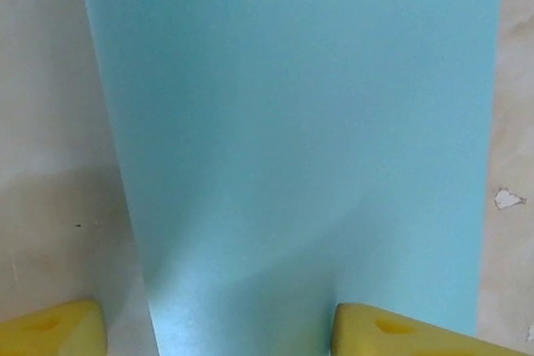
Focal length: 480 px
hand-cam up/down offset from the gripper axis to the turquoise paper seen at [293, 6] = 5.8 cm up
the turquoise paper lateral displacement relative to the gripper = 1.3 cm to the right
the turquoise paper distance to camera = 8.3 cm
